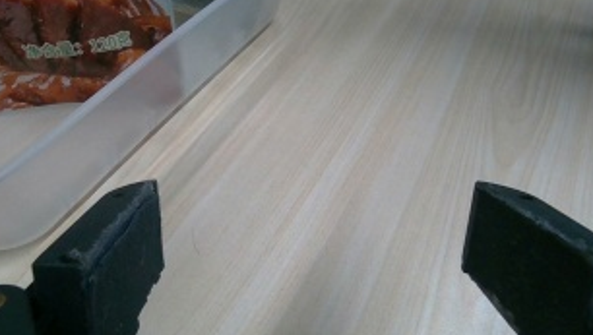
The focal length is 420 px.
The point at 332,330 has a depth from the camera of 15.8 cm.
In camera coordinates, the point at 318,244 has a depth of 17.9 cm.
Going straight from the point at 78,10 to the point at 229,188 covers 9.5 cm.
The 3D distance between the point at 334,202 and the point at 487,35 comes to 18.2 cm.
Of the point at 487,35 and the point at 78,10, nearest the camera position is the point at 78,10.
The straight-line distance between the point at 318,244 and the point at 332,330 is 3.6 cm.
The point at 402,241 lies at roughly 18.5 cm from the camera.
